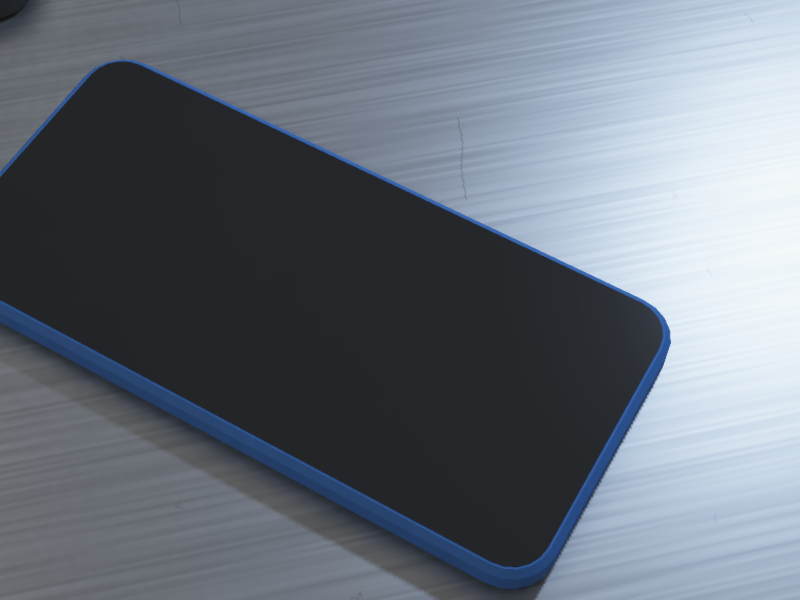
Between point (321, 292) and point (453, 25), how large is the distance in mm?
91

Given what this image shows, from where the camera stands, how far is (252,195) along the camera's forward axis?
0.353 meters

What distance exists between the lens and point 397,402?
32.6 centimetres

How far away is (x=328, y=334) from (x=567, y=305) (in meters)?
0.053

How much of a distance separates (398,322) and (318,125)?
0.209 feet

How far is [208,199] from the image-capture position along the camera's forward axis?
1.156ft

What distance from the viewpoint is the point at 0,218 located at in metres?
0.348

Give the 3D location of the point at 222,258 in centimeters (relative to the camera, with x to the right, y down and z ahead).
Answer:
(-3.9, -0.9, 34.4)

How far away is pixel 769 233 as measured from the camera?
14.20 inches

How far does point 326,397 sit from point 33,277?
0.233 ft

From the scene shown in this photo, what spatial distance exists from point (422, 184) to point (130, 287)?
0.074m

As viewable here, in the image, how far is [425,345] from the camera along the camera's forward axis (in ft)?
1.094

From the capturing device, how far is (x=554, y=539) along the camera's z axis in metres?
0.310

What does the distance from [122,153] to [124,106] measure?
1.4cm

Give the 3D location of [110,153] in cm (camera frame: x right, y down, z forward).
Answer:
(-6.7, -3.4, 35.9)

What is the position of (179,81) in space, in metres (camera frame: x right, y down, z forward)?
(-0.053, -0.052, 0.371)

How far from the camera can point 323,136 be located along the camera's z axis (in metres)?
0.373

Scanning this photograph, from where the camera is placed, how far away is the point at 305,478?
0.319 m
